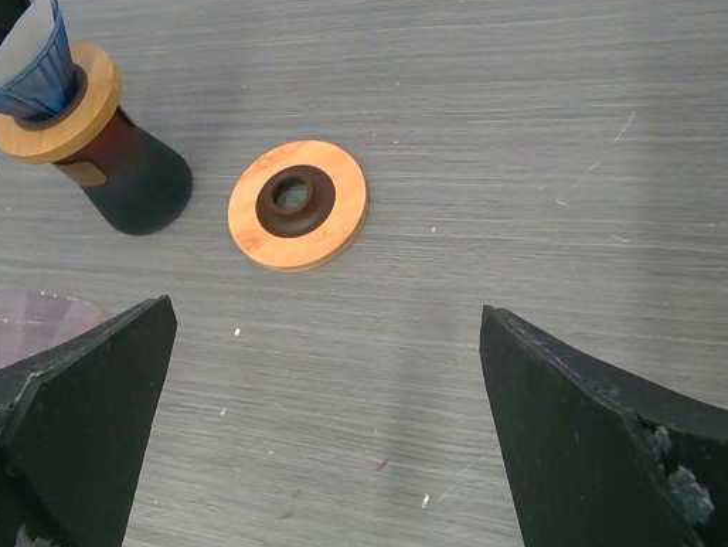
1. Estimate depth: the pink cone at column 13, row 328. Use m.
0.480
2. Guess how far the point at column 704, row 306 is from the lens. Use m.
0.370
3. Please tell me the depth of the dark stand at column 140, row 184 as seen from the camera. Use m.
0.448
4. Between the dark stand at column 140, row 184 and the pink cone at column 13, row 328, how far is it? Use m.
0.181
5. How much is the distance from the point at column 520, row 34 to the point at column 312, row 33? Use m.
0.200
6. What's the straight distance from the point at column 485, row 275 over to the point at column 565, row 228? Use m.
0.068
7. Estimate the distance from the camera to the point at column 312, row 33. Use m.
0.544
